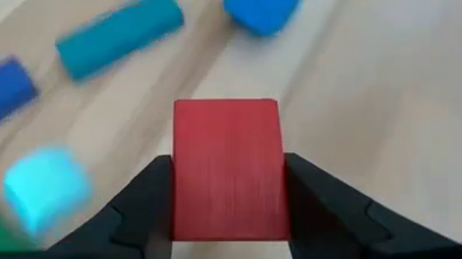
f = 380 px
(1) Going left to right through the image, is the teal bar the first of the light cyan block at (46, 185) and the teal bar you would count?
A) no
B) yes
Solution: A
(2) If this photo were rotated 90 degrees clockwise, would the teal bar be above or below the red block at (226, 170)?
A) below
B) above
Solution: B
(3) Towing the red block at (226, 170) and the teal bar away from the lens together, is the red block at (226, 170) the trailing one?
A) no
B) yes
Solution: B
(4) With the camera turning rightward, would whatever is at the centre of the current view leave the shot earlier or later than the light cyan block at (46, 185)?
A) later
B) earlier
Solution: A
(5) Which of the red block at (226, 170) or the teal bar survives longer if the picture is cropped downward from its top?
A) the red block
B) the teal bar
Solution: A
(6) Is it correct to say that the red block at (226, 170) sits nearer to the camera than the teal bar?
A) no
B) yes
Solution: B
